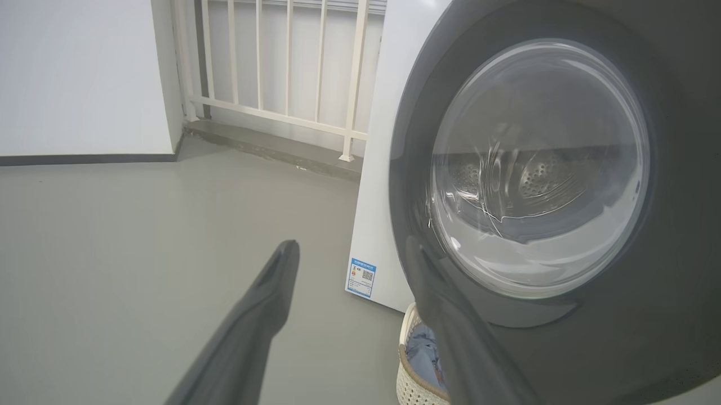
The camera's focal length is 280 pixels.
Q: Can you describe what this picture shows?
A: Two dark gripper fingers reach toward a front-loading washing machine with a round glass door, with a light-colored basket holding bluish cloth beside it and a white railing in the background.
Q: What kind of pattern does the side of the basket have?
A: Small holes all over
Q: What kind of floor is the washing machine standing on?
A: A smooth, plain grey floor
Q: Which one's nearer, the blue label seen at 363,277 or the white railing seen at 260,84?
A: The blue label
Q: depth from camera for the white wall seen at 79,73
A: 1161 millimetres
